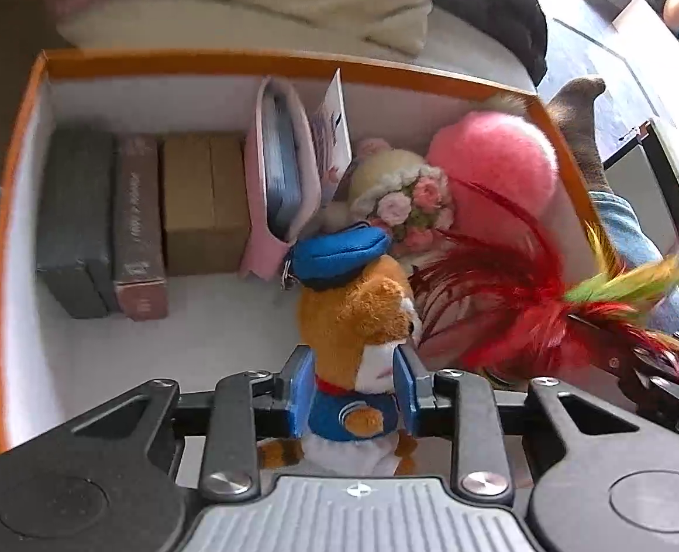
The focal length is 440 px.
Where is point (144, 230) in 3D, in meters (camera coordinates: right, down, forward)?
(-0.088, -0.019, 0.182)

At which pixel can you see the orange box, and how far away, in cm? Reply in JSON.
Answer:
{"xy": [23, 136], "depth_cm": 12.6}

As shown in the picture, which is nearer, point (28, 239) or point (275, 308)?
point (28, 239)

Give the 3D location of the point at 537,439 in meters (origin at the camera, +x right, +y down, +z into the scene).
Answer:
(0.041, 0.035, 0.080)

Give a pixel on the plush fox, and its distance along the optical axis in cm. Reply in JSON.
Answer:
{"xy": [356, 324], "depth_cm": 17.0}

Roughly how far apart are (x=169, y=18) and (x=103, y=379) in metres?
0.289

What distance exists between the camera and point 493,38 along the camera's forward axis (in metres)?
0.478

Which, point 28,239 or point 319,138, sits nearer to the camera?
point 28,239

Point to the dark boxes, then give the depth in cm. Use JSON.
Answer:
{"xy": [75, 224], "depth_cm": 15.6}

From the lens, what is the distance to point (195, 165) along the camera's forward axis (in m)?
0.205

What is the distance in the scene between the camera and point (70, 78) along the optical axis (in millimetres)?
151

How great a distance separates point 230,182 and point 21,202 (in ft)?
0.345

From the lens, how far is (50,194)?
156 mm

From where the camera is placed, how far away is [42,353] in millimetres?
144

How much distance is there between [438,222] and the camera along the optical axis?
0.746 ft

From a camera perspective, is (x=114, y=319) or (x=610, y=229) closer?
(x=114, y=319)

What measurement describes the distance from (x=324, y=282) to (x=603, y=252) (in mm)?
159

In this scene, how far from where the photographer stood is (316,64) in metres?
0.190

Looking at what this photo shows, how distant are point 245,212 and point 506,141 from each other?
0.138 metres

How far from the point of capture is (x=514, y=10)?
0.472 meters
